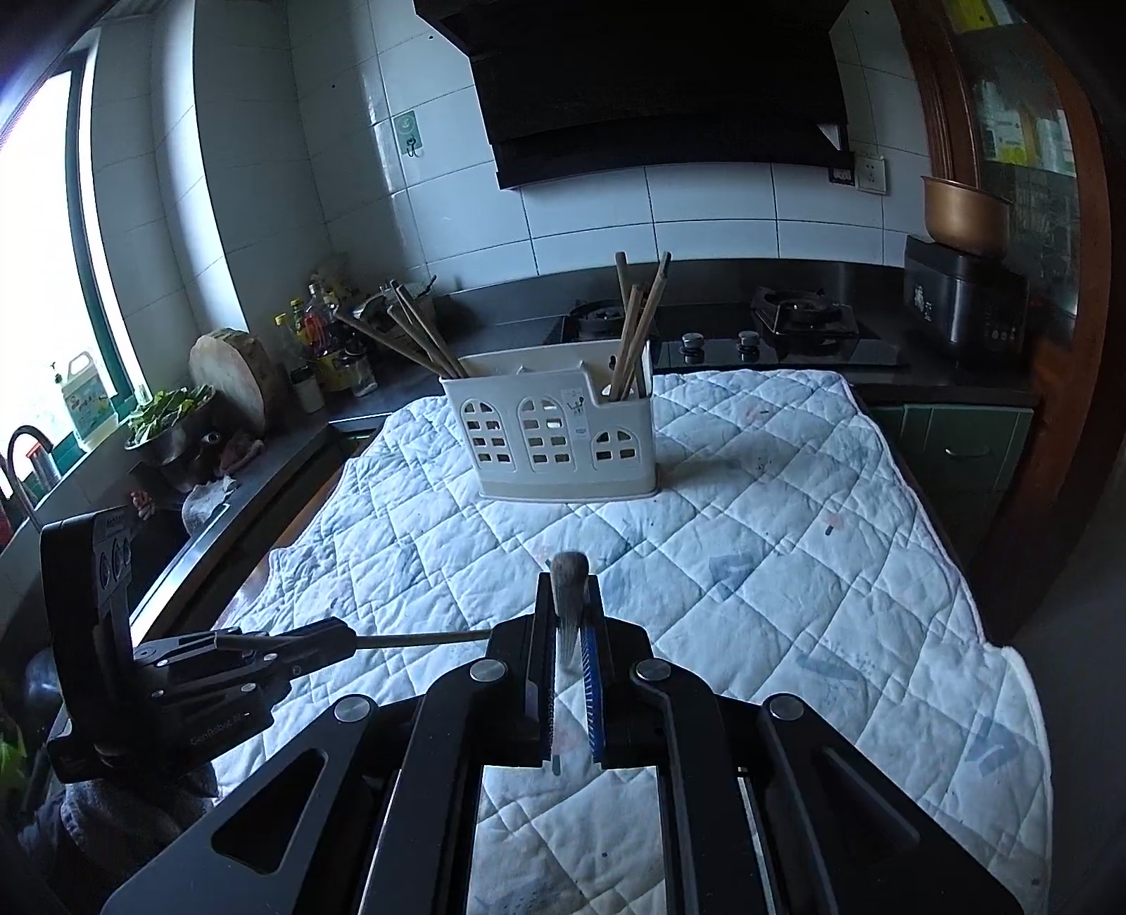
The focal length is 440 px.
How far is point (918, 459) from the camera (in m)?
0.62
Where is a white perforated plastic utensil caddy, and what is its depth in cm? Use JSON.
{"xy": [541, 430], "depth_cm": 39.8}
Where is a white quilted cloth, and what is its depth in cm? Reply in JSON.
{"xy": [783, 560], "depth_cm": 32.4}
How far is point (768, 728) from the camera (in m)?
0.06
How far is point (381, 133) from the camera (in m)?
0.88
